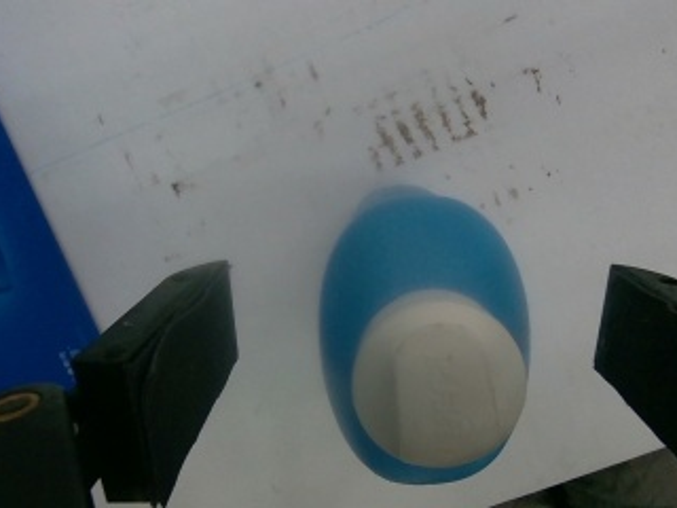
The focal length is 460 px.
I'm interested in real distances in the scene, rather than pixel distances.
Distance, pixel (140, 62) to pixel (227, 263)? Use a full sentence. The direct distance between pixel (140, 62) and pixel (227, 263) works out to 12.4 cm.
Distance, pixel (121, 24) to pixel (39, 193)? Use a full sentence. The direct distance between pixel (121, 24) and pixel (39, 193) works out to 10.9 cm.
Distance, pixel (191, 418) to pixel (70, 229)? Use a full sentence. The direct distance between pixel (191, 418) and pixel (70, 229) works out to 24.5 cm.
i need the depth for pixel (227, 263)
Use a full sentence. The camera is separated from pixel (227, 263) by 27.9 cm.
